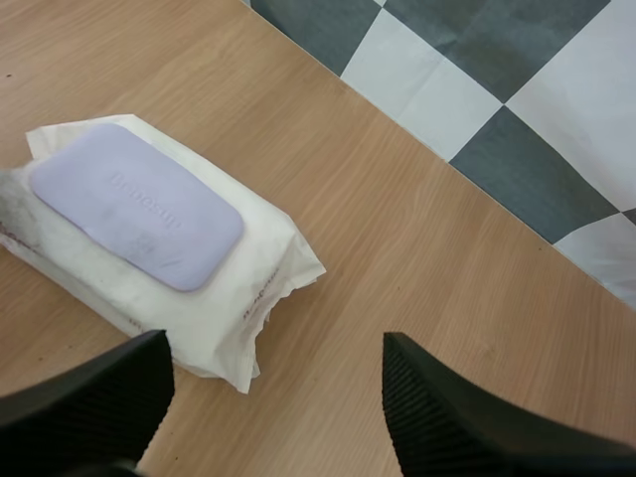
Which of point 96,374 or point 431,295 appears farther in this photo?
point 431,295

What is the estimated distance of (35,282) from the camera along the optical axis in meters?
0.26

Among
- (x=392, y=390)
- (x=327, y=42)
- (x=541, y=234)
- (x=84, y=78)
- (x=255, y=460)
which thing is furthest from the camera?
(x=541, y=234)

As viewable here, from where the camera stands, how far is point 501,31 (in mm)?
345

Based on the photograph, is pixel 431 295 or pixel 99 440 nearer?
pixel 99 440

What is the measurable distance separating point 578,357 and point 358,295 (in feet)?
0.83

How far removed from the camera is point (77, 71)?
33.0 centimetres

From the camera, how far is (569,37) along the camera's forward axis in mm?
321

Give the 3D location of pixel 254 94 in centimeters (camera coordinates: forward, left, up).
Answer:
(38.5, 6.6, 14.8)

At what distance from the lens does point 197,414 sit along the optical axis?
0.27m

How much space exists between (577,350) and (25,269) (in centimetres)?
50.3

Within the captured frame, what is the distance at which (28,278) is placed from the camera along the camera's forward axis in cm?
26.3

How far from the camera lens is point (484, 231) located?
1.375 feet

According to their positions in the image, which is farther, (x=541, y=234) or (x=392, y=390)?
(x=541, y=234)

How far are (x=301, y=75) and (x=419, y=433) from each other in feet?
1.31

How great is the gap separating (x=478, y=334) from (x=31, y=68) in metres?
0.46

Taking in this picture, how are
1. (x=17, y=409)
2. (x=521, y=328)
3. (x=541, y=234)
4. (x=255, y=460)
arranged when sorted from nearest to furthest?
(x=17, y=409) < (x=255, y=460) < (x=521, y=328) < (x=541, y=234)

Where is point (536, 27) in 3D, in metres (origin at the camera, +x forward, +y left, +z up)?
(0.330, -0.187, 0.187)

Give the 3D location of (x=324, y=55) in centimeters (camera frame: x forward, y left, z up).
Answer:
(42.7, -0.5, 20.9)

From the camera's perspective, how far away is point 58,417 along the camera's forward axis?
0.225 ft

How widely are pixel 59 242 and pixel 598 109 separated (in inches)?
16.81

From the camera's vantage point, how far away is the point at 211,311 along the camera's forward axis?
0.23m

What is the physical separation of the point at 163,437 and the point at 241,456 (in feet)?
0.18
